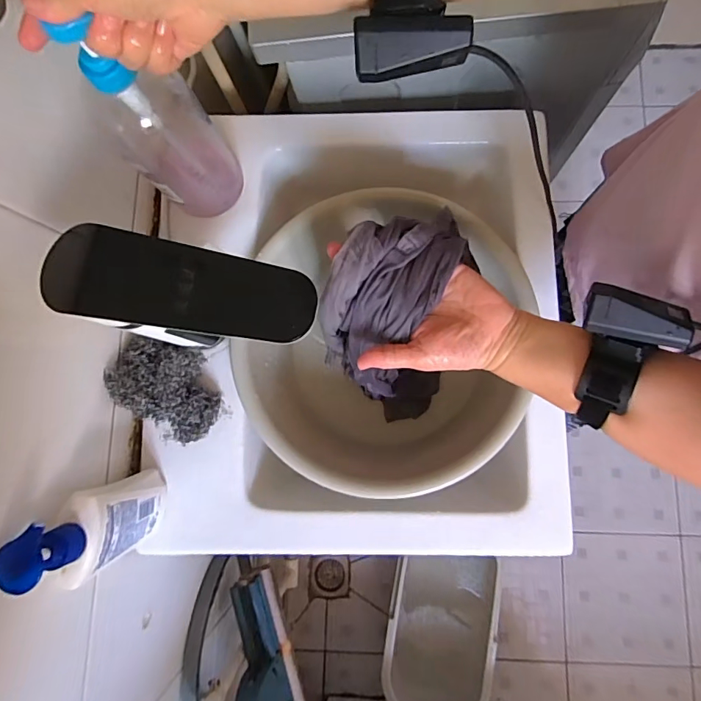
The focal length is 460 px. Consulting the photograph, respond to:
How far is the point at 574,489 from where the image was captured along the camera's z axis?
1222mm

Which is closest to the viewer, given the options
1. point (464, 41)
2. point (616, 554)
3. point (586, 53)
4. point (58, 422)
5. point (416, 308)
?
point (464, 41)

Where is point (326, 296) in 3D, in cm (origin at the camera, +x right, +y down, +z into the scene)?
(-1.9, -4.7, 38.8)

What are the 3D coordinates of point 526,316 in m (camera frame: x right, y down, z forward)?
(0.145, -0.029, 0.365)

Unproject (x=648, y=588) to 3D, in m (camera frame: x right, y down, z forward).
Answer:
(0.764, 0.602, 1.174)

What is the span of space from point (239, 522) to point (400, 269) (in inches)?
12.64

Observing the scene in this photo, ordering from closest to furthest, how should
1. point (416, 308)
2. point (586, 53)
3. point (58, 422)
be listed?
point (416, 308)
point (58, 422)
point (586, 53)

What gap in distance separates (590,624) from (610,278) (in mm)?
1138

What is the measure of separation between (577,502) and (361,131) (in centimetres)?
112.2

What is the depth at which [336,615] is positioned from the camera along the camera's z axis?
4.191ft

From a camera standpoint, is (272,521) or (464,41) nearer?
(464,41)

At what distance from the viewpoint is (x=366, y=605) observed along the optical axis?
1.284m

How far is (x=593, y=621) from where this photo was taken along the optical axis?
1.199 m

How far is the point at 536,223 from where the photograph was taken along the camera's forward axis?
51.3 centimetres

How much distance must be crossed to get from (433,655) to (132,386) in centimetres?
96.7

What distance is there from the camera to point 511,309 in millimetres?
362

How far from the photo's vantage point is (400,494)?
47.6 centimetres

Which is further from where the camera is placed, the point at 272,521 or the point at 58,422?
the point at 272,521

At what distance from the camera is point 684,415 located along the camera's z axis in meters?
0.291

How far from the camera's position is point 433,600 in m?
1.127

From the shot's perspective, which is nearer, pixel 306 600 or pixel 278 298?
pixel 278 298

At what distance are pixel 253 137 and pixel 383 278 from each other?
0.942 ft

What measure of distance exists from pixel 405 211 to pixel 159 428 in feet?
1.152
